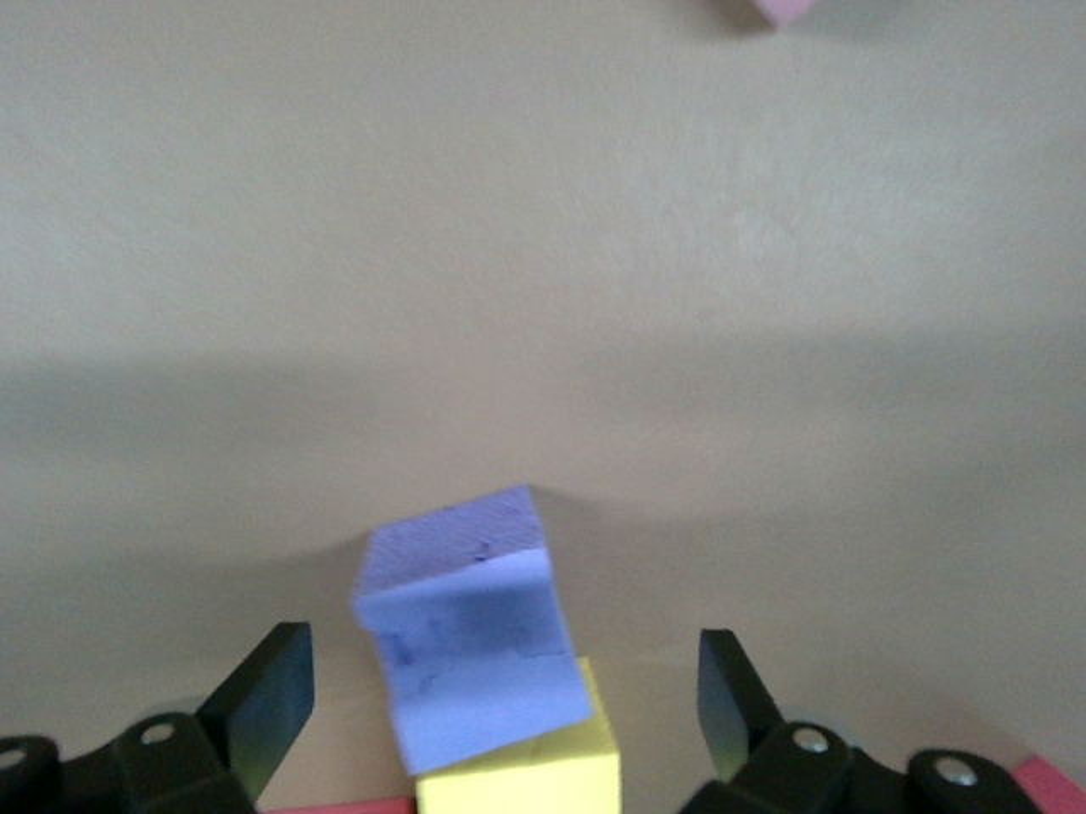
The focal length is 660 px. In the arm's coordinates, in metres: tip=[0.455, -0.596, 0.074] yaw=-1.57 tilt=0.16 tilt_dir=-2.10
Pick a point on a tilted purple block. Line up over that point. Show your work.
Tilted purple block: at (462, 631)
Spot straight below the gripper: (503, 639)
Gap right in the image ≈ -0.011 m
Gap up in the image ≈ 0.003 m
Image right, in the arm's axes = (cos(yaw), sin(yaw)) = (cos(-1.57), sin(-1.57)) = (0.001, -1.000)
Image up, in the arm's axes = (-sin(yaw), cos(yaw)) = (1.000, 0.001)
Move = gap right × image right + gap up × image up = -0.011 × (0.001, -1.000) + 0.003 × (1.000, 0.001) = (0.003, 0.011) m
Goal = tip + move = (0.455, -0.596) + (0.003, 0.011) = (0.458, -0.585) m
Length of the move = √(0.003² + 0.011²) = 0.011 m
Lined up before moving (within 0.02 m)? 0.011 < 0.02, so yes
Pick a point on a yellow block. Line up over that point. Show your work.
Yellow block: at (530, 782)
Spot straight below the gripper: (503, 639)
Gap right in the image ≈ 0.007 m
Gap up in the image ≈ -0.049 m
Image right, in the arm's axes = (cos(yaw), sin(yaw)) = (cos(-1.57), sin(-1.57)) = (0.001, -1.000)
Image up, in the arm's axes = (-sin(yaw), cos(yaw)) = (1.000, 0.001)
Move = gap right × image right + gap up × image up = 0.007 × (0.001, -1.000) + (-0.049) × (1.000, 0.001) = (-0.049, -0.007) m
Goal = tip + move = (0.455, -0.596) + (-0.049, -0.007) = (0.406, -0.603) m
Length of the move = √((-0.049)² + (-0.007)²) = 0.049 m
Lined up before moving (within 0.02 m)? 0.049 ≥ 0.02, so no
